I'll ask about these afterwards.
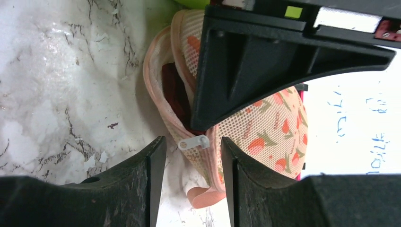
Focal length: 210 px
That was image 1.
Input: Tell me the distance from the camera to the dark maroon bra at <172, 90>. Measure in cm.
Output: roughly 15.8 cm
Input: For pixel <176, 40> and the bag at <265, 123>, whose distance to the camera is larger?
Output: the bag at <265, 123>
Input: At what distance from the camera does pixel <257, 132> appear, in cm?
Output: roughly 21.6 cm
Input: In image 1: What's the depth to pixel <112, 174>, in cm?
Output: roughly 8.0 cm
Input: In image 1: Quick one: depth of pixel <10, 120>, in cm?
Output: roughly 12.3 cm
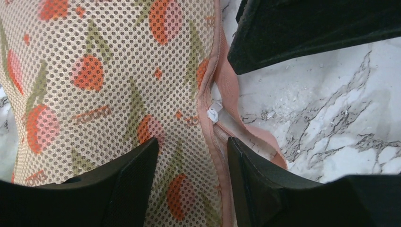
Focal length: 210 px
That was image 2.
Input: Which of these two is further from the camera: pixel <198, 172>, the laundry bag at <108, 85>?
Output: pixel <198, 172>
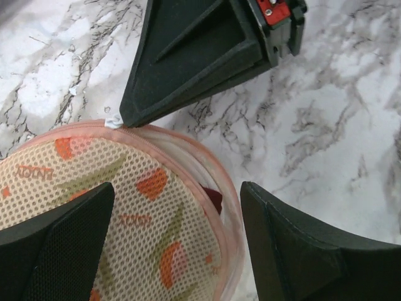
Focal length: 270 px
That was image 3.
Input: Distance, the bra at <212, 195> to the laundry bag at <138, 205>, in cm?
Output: roughly 5.0 cm
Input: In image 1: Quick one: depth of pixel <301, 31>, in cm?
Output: roughly 10.0 cm
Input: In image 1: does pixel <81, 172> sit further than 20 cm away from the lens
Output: no
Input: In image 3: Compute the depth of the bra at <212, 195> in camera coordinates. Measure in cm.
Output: roughly 18.2 cm
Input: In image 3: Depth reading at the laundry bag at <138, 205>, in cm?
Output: roughly 16.0 cm
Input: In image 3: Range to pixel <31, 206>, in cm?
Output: roughly 14.3 cm
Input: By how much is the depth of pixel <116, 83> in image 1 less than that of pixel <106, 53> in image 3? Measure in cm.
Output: 8.1 cm
